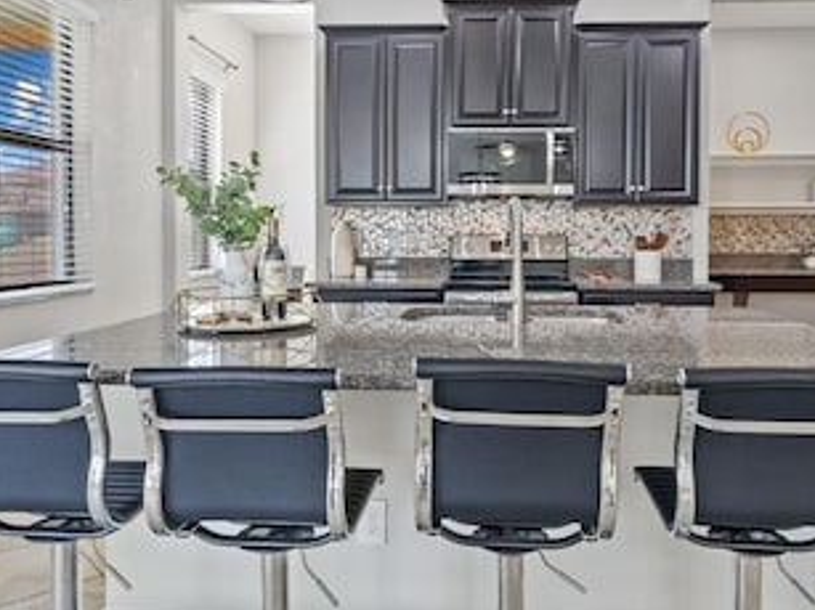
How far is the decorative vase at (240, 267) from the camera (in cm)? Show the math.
Endpoints: (238, 244), (238, 296)
Real size ≈ 16.2 cm
Size in pixels = 296 - 244 = 52 px
Focal length ≈ 770 px
Depth = focal length * real size / size in pixels = 770 * 16.2 / 52 = 239.9 cm
